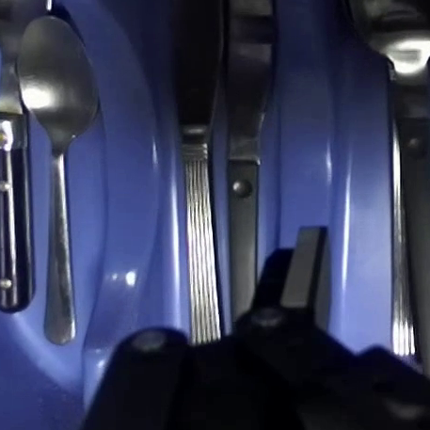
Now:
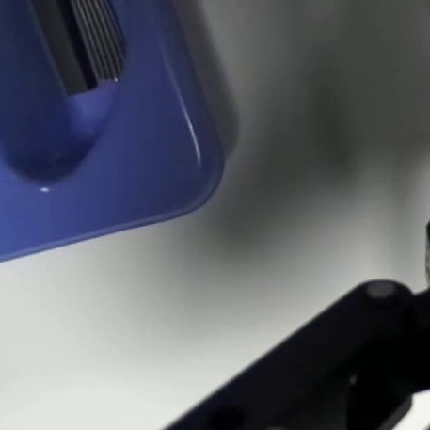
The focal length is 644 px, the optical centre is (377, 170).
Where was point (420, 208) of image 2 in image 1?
out of view
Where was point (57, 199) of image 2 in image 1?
out of view
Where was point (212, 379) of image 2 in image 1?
out of view
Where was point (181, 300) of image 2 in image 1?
out of view
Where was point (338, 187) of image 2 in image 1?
out of view
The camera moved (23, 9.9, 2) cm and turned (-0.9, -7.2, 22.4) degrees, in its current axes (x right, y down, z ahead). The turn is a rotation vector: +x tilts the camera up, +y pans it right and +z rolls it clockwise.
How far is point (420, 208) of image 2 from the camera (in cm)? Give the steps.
Match in image 1: out of view, so can't triangulate
Depth by eye ≈ 24.7 cm
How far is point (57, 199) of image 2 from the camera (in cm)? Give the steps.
Match in image 1: out of view, so can't triangulate
Depth by eye ≈ 20.5 cm
